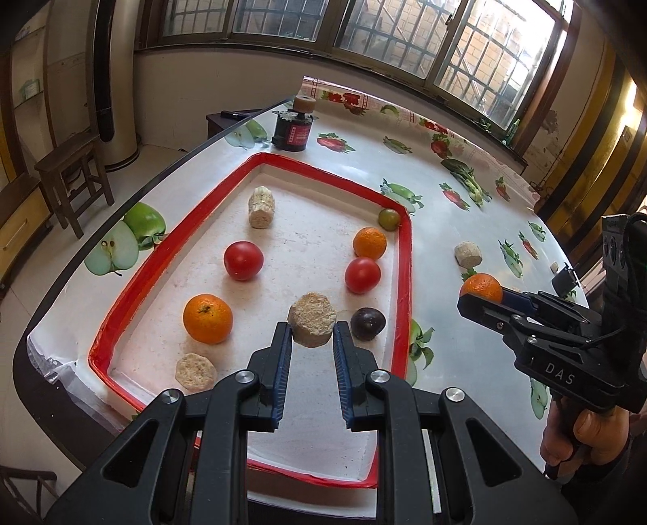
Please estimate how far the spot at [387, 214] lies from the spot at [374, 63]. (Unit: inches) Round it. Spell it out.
Fifty-three inches
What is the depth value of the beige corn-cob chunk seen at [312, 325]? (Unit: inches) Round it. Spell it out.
Five inches
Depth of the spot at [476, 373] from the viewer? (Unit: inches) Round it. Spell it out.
Eight inches
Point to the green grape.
[389, 218]
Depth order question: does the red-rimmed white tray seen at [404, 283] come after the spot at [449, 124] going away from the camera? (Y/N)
N
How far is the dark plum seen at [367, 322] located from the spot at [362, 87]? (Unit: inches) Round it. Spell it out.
Fifty-four inches
